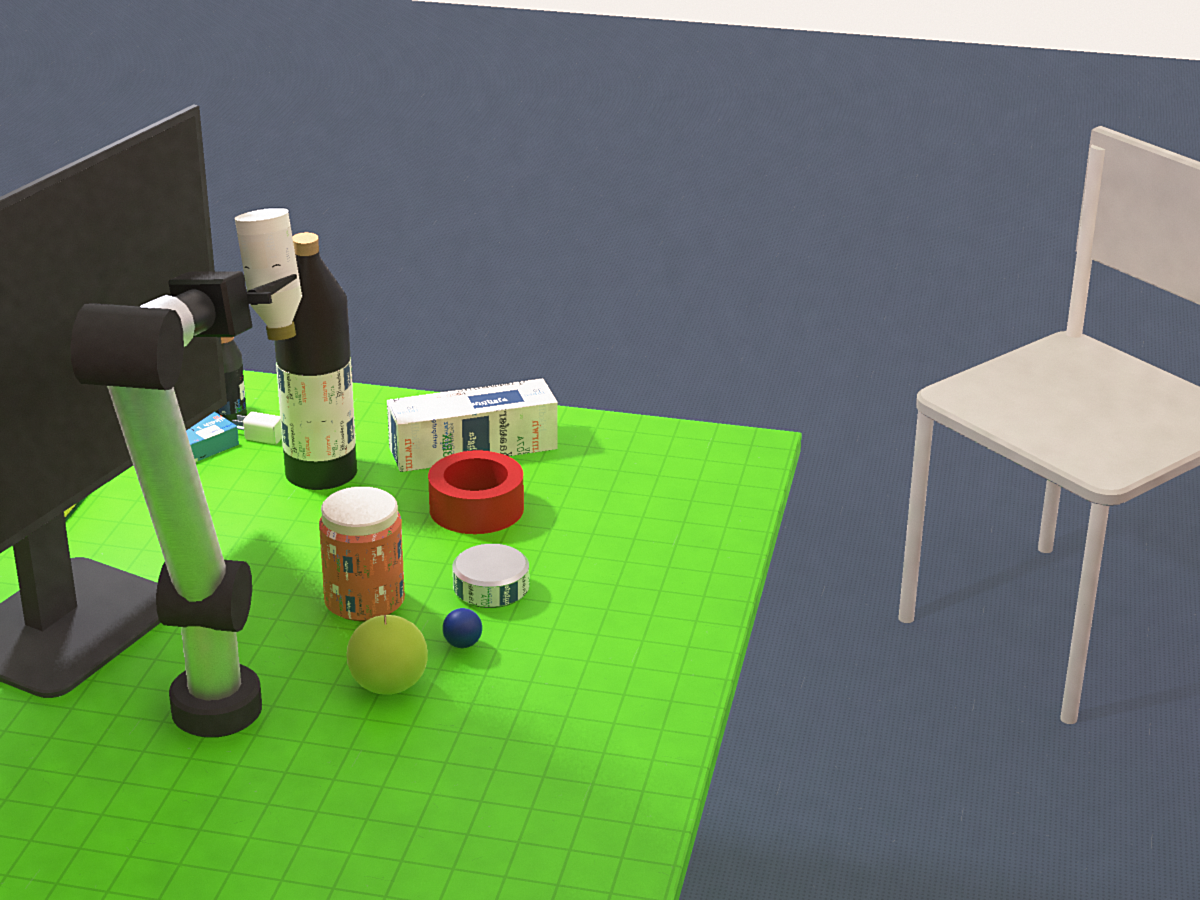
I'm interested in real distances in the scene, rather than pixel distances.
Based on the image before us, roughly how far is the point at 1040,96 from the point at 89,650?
4.527 m

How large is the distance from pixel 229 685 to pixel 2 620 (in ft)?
1.058

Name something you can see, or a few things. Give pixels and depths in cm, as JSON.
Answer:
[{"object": "can", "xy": [491, 575], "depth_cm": 228.6}, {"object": "plug", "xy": [260, 427], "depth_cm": 259.3}]

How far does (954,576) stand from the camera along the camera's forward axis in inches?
153.78

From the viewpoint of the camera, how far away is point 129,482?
2.522 m

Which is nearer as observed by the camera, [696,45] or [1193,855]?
[1193,855]

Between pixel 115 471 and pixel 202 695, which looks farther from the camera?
pixel 115 471

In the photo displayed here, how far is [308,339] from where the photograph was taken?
2.409 m

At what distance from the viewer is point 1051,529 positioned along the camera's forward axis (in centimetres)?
395.3

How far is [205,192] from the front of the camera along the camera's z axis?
2272mm

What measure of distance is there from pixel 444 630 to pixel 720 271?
296.3 cm

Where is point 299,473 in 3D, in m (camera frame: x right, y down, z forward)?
(-0.361, 0.028, 2.504)

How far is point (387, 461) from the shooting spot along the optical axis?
2570 millimetres

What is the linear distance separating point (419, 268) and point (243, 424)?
2507 millimetres

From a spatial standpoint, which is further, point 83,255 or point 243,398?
point 243,398

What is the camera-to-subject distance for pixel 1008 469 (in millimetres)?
4252

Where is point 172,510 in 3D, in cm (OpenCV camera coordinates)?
(-39.2, 5.6, 191.3)

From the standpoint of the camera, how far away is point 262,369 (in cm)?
461.0
